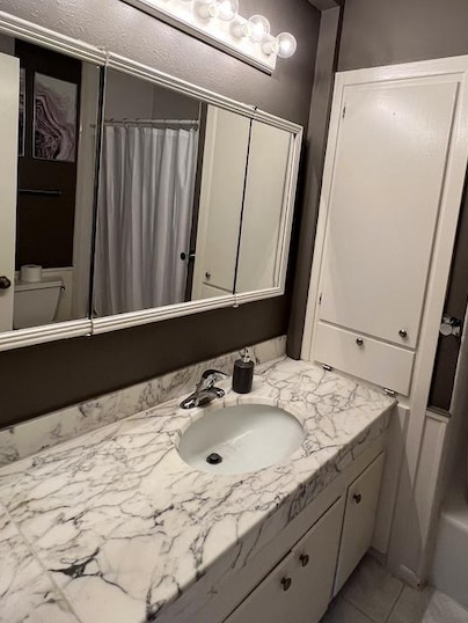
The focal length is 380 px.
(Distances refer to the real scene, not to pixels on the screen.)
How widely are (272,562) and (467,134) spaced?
4.56 ft

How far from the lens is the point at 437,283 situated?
1.30 meters

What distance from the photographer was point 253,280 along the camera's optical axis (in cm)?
154

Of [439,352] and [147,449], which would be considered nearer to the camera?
[147,449]

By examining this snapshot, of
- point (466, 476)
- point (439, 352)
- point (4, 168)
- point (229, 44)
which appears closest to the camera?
point (4, 168)

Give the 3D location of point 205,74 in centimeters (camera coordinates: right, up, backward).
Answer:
(-9, 76, -112)

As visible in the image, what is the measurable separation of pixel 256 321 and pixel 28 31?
3.93ft

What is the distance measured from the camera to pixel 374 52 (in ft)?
4.24

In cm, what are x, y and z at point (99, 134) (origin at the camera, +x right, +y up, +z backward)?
(-34, 47, -97)

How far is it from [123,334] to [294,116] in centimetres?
107

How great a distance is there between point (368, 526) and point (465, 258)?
111cm

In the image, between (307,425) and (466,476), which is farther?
(466,476)

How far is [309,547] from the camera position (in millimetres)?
1190

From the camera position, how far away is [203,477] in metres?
1.04

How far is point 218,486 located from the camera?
3.31 feet

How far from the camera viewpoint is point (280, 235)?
1595mm

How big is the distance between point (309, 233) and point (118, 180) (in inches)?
34.0

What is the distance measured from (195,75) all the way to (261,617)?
4.85ft

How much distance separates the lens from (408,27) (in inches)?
47.0

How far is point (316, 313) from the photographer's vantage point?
1670 millimetres

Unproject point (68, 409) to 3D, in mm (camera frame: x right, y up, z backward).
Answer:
(-428, -241, -1139)

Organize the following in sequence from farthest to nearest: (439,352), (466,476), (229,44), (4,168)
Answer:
(466,476)
(439,352)
(229,44)
(4,168)

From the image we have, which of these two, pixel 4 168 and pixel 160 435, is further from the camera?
pixel 160 435
